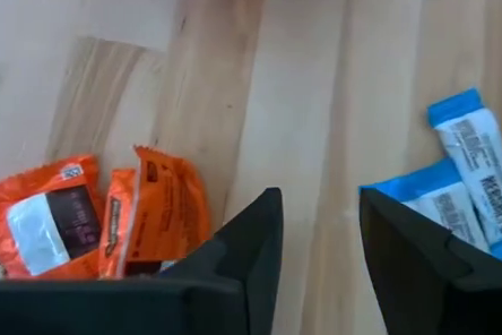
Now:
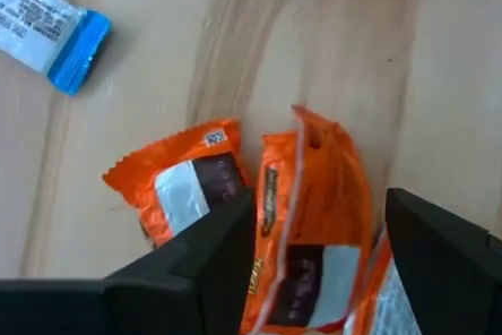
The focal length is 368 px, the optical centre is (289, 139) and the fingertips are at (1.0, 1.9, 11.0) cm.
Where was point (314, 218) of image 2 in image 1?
[150, 239]
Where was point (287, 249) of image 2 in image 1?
[125, 265]
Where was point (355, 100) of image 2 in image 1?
[200, 140]
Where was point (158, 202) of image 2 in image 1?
[9, 231]
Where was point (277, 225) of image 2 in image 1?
[118, 246]
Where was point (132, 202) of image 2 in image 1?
out of view
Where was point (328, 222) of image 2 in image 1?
[164, 242]
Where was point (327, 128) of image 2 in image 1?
[168, 164]
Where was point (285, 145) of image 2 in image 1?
[128, 179]
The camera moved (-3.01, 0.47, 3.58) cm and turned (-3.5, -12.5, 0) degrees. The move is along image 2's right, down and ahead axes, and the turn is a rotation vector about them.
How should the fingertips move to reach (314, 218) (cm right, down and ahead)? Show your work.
Match in image 1: (150, 239)
Lens distortion: small
Corrected for the turn = (150, 239) rotated by (3.5, 12.5, 0) degrees = (237, 210)
Disparity in x = 237 - 314 = -77 px
Pixels from centre = 237 - 289 = -52 px
Depth = (focal length * move right - pixels from centre * move ahead) / disparity = (368 * (-3.01) - (-52) * 3.58) / (-77) = (-1107.68 - (-186.16)) / (-77) = -921.52 / (-77) = 12.0 cm
Right of the camera = (x - centre x) * depth / focal length = (314 - 289) * 12.0 / 368 = 0.8 cm
Down from the camera = (y - centre y) * depth / focal length = (218 - 139) * 12.0 / 368 = 2.6 cm
Offset = (right, down, depth) - fingertips = (0.8, 2.6, 12.0) - (1.0, 1.9, 11.0) = (-0.2, 0.7, 1.0) cm
Between the fingers? maybe
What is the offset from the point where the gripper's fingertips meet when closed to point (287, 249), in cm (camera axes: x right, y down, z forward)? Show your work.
Match in image 1: (125, 265)
Lens distortion: small
Corrected for the turn = (125, 265) rotated by (3.5, 12.5, 0) degrees = (216, 233)
Disparity in x = 216 - 287 = -71 px
Pixels from centre = 216 - 289 = -73 px
Depth = (focal length * move right - pixels from centre * move ahead) / disparity = (368 * (-3.01) - (-73) * 3.58) / (-71) = (-1107.68 - (-261.34)) / (-71) = -846.34 / (-71) = 11.9 cm
Right of the camera = (x - centre x) * depth / focal length = (287 - 289) * 11.9 / 368 = -0.1 cm
Down from the camera = (y - centre y) * depth / focal length = (249 - 139) * 11.9 / 368 = 3.6 cm
Offset = (right, down, depth) - fingertips = (-0.1, 3.6, 11.9) - (1.0, 1.9, 11.0) = (-1.1, 1.7, 0.9) cm
Between the fingers? no
